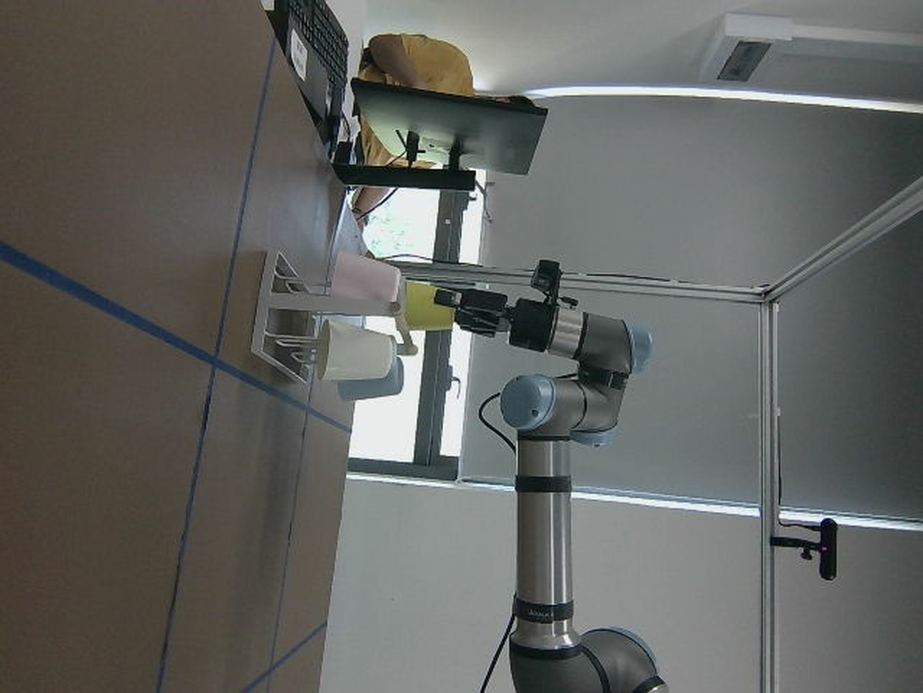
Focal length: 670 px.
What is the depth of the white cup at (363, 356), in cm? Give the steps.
Real size ≈ 9.3 cm
Opposite edges: (317, 348), (393, 362)
Size in pixels = √((393 − 317)² + (362 − 348)²) = 77 px
Depth = focal length × real size / size in pixels = 670 × 9.3 / 77 = 80.9 cm
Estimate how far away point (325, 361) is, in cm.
80.7
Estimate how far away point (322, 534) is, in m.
1.28
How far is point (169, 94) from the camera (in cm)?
56.1
